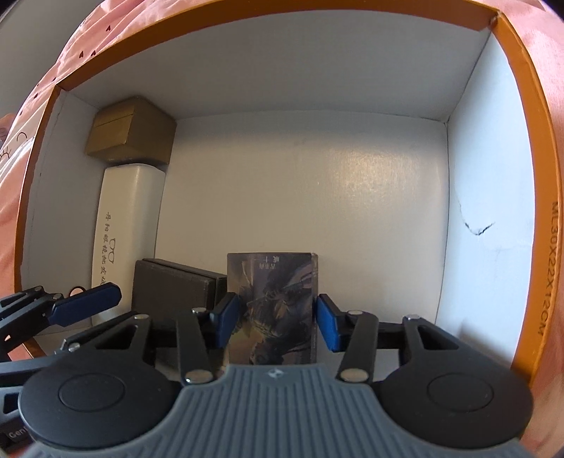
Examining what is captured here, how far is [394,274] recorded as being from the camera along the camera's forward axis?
0.535 feet

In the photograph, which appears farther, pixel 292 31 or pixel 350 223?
pixel 350 223

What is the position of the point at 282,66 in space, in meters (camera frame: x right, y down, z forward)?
(0.003, -0.102, 0.134)

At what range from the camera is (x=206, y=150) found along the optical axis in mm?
210

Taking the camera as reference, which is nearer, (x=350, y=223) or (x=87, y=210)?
(x=350, y=223)

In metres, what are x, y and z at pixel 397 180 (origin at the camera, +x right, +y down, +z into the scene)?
(0.082, -0.039, 0.166)

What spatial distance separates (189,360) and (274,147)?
0.545 ft

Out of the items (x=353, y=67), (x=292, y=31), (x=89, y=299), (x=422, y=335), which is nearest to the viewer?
(x=422, y=335)

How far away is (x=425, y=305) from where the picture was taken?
0.508 ft

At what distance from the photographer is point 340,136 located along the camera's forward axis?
0.585 ft

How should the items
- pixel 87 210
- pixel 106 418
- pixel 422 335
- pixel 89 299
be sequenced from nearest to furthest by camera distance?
pixel 106 418
pixel 422 335
pixel 89 299
pixel 87 210

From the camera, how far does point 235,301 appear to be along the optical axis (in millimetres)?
129

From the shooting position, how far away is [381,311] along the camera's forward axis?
164 millimetres

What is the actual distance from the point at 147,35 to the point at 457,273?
22.6 cm

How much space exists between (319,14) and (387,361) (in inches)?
7.62

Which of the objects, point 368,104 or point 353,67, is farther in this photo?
point 368,104

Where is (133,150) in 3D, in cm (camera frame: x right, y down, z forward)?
(-11.4, -6.9, 18.0)

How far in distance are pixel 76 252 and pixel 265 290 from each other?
18.7 centimetres

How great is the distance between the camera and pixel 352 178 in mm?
175

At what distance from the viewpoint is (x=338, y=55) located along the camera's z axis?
0.117 m

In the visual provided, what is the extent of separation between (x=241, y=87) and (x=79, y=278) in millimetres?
218

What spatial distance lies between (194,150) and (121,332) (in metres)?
0.178

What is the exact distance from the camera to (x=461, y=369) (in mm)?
51
